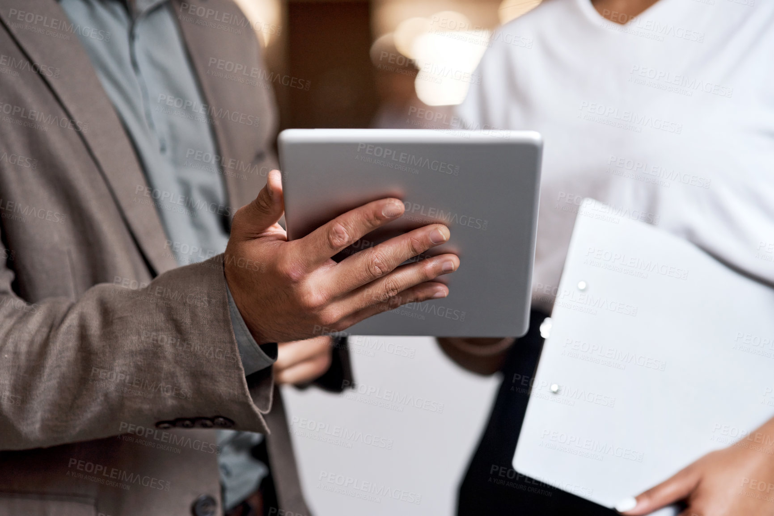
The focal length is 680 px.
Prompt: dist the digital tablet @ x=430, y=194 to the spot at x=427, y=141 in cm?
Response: The Euclidean distance from the digital tablet @ x=430, y=194 to the spot at x=427, y=141 measures 4.4 centimeters.

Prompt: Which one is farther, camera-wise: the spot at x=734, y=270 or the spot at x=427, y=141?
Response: From the camera's viewpoint, the farther of the spot at x=734, y=270 and the spot at x=427, y=141 is the spot at x=734, y=270.

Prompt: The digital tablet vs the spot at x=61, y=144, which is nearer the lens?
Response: Of the digital tablet and the spot at x=61, y=144, the one in front from the camera's view is the digital tablet.

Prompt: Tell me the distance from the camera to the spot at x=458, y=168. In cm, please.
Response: The camera is separated from the spot at x=458, y=168 by 50.0 centimeters.

